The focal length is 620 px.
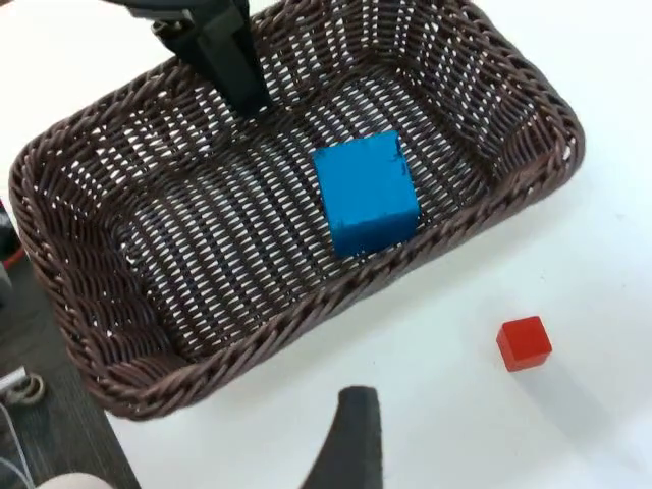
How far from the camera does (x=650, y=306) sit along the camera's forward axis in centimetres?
48.6

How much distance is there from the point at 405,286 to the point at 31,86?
438 millimetres

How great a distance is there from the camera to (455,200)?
0.48m

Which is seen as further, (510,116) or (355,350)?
(355,350)

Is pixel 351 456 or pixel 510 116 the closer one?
pixel 351 456

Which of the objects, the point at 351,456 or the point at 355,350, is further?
the point at 355,350

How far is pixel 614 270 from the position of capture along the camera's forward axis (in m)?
0.50

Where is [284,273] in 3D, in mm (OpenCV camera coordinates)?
(-31, 9, 476)

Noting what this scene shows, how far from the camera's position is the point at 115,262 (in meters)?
0.47

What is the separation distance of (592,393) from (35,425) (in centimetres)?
112.4

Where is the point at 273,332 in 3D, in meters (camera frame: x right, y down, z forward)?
(-0.026, 0.036, 0.313)

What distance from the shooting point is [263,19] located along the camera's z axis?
0.46m

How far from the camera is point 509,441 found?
44.3cm

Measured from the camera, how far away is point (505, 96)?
42.6 centimetres

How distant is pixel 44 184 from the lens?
1.430 feet

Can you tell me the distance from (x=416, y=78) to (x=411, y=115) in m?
0.03

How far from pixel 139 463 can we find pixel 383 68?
379 mm

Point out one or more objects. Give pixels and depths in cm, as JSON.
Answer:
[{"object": "basket", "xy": [93, 337], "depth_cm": 36.1}, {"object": "counter", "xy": [571, 256], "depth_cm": 51.1}, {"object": "small red block", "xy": [525, 343], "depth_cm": 44.7}]
